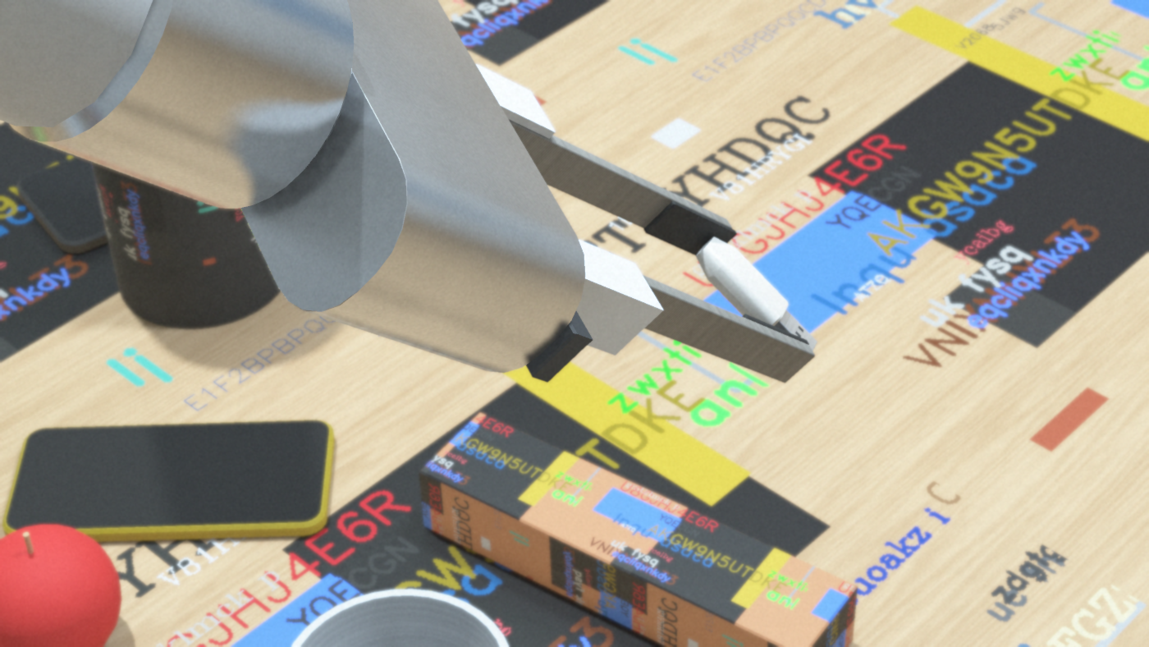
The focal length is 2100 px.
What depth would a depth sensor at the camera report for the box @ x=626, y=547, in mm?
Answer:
883 millimeters
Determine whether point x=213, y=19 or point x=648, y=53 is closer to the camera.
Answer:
point x=213, y=19
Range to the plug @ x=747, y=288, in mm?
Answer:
523 millimeters
